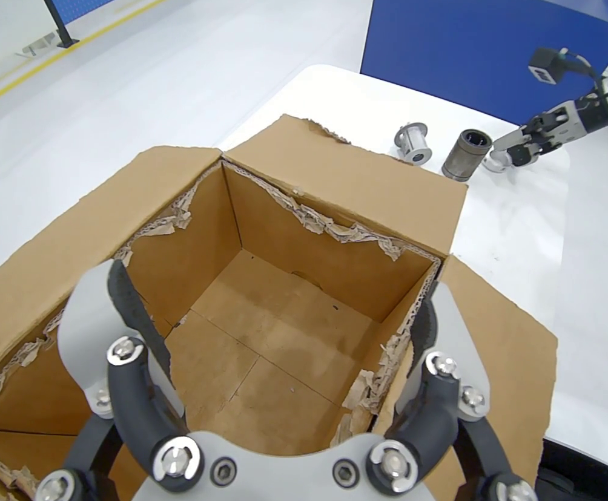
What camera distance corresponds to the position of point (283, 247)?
35.5 cm

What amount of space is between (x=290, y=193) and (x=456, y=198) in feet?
0.532

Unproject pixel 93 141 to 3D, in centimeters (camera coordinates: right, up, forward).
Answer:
(-118.0, 62.0, 154.6)

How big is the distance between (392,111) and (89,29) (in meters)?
3.131

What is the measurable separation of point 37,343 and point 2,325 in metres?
0.033

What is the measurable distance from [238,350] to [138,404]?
290mm

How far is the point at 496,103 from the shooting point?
0.884 meters

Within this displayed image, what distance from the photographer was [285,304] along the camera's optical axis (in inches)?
14.74

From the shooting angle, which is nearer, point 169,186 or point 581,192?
point 169,186

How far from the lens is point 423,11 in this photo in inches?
31.66

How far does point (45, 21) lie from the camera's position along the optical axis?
2.046 m

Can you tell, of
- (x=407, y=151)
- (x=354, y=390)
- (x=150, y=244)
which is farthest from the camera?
(x=407, y=151)

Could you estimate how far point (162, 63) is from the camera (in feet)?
6.749

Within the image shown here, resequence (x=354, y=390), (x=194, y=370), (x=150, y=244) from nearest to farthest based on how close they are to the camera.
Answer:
1. (x=354, y=390)
2. (x=150, y=244)
3. (x=194, y=370)

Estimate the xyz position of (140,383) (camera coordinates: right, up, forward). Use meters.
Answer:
(-0.042, -0.034, 0.068)

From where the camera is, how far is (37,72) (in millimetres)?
1978

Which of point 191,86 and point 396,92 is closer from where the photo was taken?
point 396,92

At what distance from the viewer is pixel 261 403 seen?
12.06 inches

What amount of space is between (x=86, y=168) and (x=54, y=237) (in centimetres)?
153.6

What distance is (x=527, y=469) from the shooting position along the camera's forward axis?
16.9 centimetres

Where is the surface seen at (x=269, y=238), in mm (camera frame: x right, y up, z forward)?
(-43, 15, 356)

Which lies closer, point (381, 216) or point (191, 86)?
point (381, 216)

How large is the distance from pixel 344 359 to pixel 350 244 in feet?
0.486
